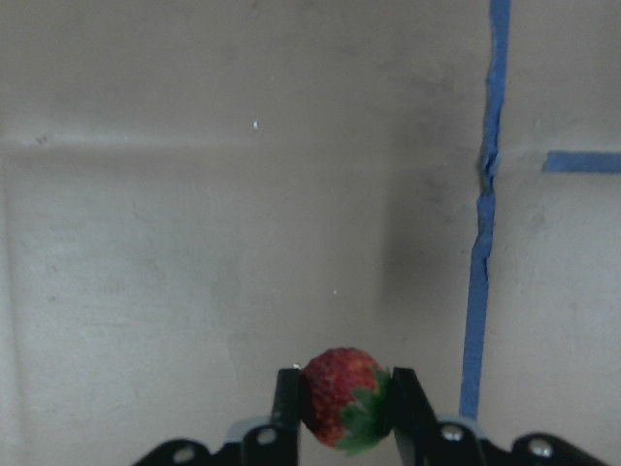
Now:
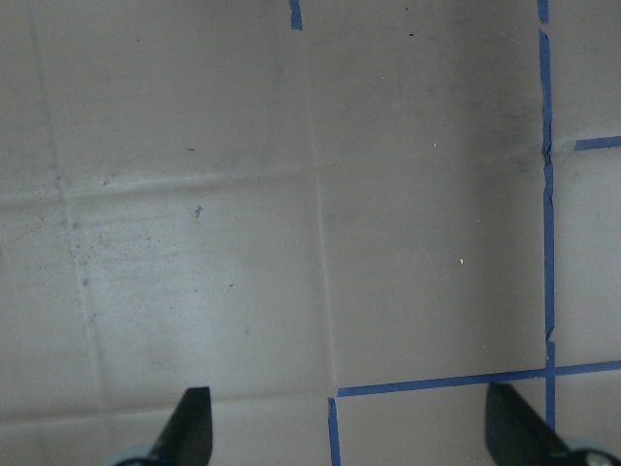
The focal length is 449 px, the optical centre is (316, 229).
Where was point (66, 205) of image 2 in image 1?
out of view
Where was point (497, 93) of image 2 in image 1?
[395, 31]
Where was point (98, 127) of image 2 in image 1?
out of view
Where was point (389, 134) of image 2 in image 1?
[158, 88]
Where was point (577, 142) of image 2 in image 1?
[550, 155]
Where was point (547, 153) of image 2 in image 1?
[487, 171]
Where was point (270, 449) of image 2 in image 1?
out of view
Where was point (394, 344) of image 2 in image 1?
out of view
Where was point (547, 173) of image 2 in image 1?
[484, 211]
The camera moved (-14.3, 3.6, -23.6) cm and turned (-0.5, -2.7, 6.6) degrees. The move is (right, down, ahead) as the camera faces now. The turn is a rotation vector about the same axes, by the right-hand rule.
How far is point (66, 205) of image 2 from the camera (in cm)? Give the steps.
Same point in image 1: out of view, so can't triangulate
Estimated depth ≈ 44.9 cm
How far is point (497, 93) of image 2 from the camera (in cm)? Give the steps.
Same point in image 1: (395, 31)
Lens distortion: small
Corrected for the turn = (395, 31) rotated by (0.5, 2.7, -6.6) degrees = (393, 16)
Disparity in x = 393 − 497 = -104 px
Pixels from centre = 393 − 316 = 77 px
Depth = (focal length × move right − pixels from centre × move ahead) ÷ disparity = (449 × (-14.3) − 77 × (-23.6)) ÷ (-104) = (-6420.7 − (-1817.2)) ÷ (-104) = -4603.5 ÷ (-104) = 44.3 cm
